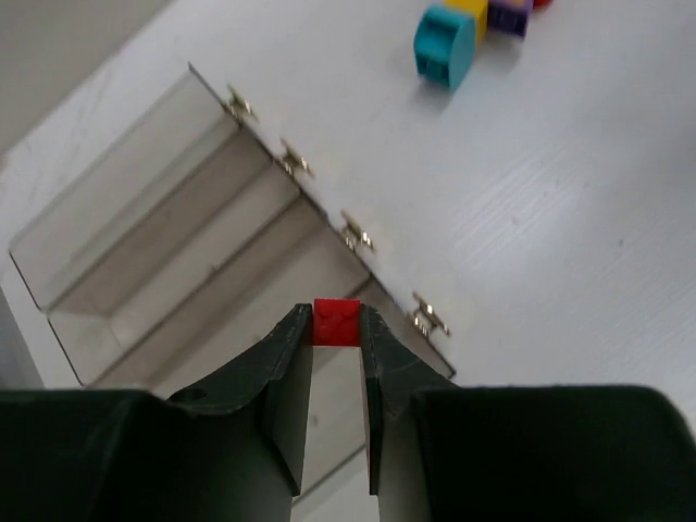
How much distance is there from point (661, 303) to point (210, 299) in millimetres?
346

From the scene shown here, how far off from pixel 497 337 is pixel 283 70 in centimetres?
31.0

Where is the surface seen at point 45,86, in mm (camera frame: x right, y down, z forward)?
(-325, -192, 447)

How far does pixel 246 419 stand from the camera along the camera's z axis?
2.63 inches

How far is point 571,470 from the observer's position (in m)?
0.03

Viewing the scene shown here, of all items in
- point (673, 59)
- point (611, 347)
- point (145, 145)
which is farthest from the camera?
point (145, 145)

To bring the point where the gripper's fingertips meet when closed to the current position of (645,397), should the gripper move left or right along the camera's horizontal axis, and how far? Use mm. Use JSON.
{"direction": "right", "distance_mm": 29}

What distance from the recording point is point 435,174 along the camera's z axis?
34.6 cm

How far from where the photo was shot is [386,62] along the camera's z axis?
1.242 feet

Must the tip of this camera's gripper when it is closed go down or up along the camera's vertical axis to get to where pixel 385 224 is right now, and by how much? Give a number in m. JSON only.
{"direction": "up", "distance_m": 0.051}

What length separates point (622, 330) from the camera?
11.37 inches

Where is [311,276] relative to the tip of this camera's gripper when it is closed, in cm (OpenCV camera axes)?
(-2.7, -0.8, 20.5)

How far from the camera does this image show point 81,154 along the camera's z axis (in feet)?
1.47

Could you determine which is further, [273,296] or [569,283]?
[273,296]

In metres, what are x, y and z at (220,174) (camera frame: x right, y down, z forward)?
(-0.123, -0.087, 0.399)

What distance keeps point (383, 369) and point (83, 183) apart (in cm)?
46.6

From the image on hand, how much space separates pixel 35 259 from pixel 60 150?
0.398 ft

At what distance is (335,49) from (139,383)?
35.2 centimetres

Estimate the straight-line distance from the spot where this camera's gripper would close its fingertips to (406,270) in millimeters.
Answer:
193

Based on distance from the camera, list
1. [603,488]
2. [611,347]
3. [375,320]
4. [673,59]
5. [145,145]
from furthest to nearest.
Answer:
[145,145] > [673,59] > [611,347] > [375,320] > [603,488]

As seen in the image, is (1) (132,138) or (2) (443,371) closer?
(2) (443,371)

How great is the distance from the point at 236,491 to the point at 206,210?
361 millimetres

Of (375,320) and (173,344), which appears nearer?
(375,320)

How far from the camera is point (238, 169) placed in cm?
39.5

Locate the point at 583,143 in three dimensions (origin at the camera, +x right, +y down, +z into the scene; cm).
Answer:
(17.7, -9.4, 32.1)

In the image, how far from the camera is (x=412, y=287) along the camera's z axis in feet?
1.09

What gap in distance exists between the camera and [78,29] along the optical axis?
1.399 ft
